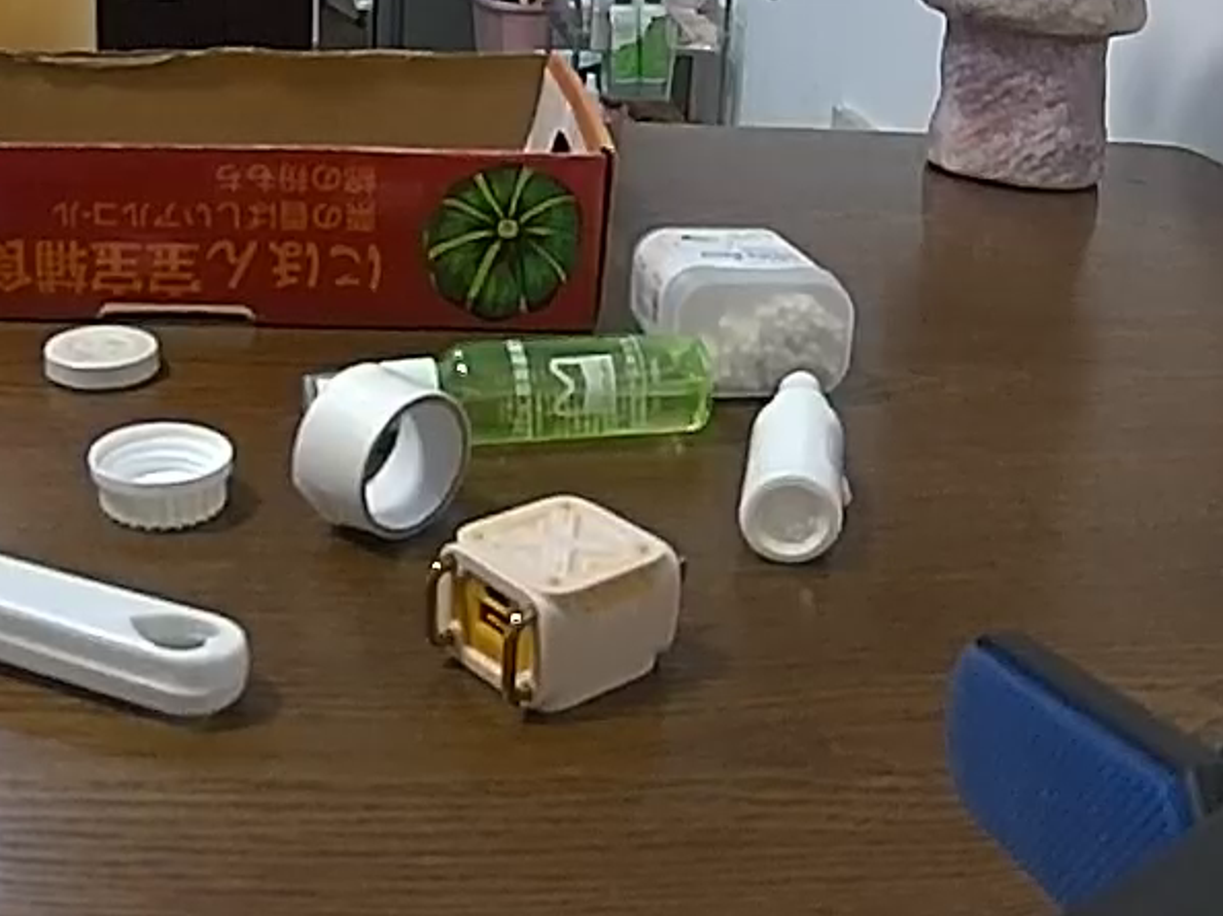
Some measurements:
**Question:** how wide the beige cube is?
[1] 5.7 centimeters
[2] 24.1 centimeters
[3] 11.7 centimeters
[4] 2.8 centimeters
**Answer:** [1]

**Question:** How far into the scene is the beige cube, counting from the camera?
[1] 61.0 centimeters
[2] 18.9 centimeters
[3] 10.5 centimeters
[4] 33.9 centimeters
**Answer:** [4]

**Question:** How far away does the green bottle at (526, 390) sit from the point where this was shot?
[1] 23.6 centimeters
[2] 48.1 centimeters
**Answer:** [2]

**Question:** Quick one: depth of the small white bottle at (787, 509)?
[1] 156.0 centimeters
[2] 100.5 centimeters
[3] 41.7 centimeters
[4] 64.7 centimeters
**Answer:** [3]

